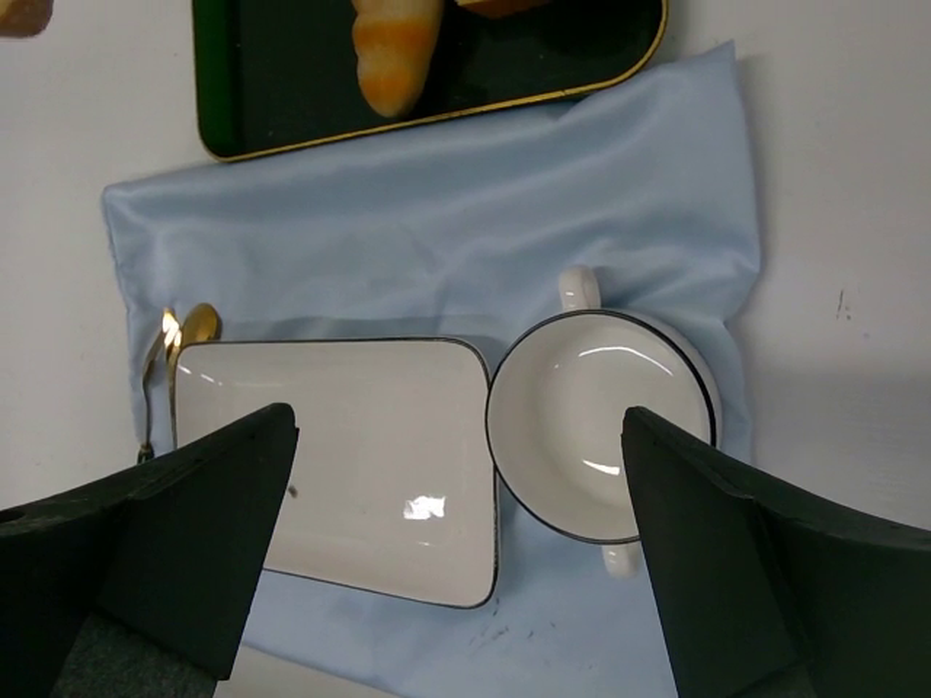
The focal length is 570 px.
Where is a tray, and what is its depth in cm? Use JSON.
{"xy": [277, 58], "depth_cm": 38.7}
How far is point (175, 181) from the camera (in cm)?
41.1
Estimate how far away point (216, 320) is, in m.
0.423
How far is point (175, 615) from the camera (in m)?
0.094
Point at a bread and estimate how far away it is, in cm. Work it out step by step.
Location: (396, 32)
Endpoints: (358, 58), (431, 58)
Size in pixels = 431 - 358 = 73 px
Physical size ≈ 4.1 cm
Depth = focal length · physical size / size in pixels = 570 · 4.1 / 73 = 32.0 cm
